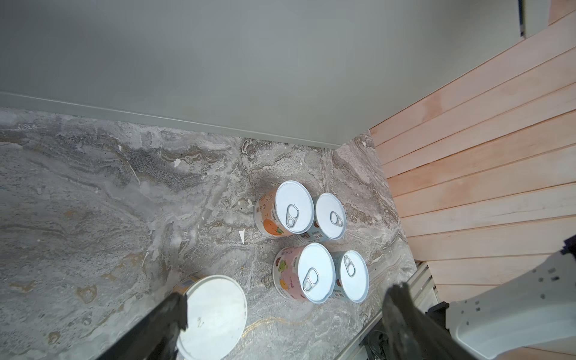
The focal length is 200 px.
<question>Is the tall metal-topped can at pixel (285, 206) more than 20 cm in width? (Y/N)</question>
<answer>N</answer>
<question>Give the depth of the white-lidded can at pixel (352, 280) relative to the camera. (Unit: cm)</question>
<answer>33.0</answer>
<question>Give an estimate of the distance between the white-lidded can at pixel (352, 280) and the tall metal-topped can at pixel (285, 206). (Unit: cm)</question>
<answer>16.7</answer>
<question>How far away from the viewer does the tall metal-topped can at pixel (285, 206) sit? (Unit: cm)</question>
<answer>28.9</answer>
